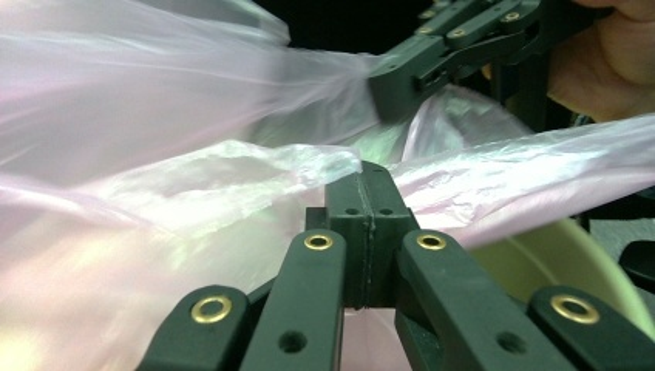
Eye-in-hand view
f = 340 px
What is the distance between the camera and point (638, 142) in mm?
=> Depth: 131 millimeters.
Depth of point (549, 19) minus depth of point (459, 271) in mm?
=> Point (549, 19) is farther by 92 millimeters.
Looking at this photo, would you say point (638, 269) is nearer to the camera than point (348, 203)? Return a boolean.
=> False
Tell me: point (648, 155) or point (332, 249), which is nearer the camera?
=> Point (332, 249).
